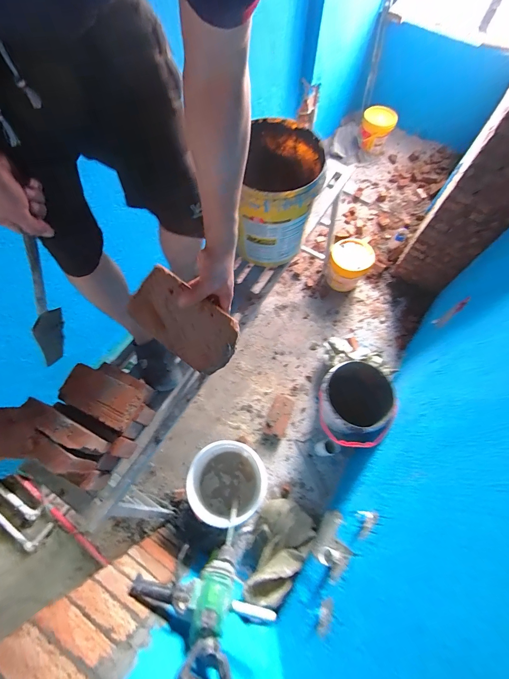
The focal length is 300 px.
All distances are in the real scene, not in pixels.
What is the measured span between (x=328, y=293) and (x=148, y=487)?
1.495 meters

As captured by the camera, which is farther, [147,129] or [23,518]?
[23,518]

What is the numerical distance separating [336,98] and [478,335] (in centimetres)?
210.3

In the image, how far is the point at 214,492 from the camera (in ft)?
4.552

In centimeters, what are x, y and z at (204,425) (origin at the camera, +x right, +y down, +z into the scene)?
(-27.0, 46.4, 163.2)

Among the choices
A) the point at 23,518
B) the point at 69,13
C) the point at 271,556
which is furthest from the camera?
the point at 23,518

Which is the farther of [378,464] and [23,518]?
[23,518]

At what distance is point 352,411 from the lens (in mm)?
1343

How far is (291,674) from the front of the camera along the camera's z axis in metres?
0.854

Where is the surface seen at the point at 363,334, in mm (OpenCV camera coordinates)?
(679, -31, 1869)

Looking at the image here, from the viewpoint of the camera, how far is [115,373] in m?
0.817

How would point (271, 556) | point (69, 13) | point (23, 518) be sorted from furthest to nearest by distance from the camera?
point (23, 518) → point (271, 556) → point (69, 13)

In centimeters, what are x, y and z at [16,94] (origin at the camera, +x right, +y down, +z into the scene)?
(-36.6, -37.6, 46.2)

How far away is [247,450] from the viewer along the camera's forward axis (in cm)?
127.8

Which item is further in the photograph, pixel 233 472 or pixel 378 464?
pixel 233 472

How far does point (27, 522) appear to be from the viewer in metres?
1.413

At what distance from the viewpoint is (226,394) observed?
1.694 meters

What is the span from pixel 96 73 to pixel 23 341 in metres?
1.036

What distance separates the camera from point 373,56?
6.701 ft

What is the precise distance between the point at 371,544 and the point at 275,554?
0.541 m

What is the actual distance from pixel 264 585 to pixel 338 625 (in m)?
0.407

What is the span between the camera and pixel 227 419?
5.411 feet

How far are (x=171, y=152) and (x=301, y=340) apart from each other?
1421mm
